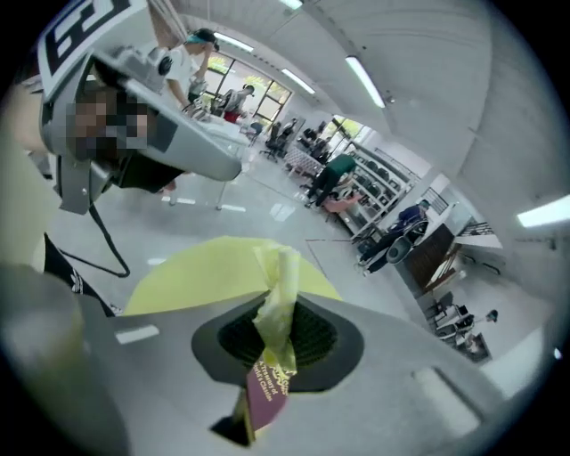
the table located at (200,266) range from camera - 11 inches
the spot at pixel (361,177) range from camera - 116 inches
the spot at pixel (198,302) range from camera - 9 inches
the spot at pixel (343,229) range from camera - 120 inches
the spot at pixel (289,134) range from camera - 165 inches
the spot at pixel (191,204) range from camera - 51 inches
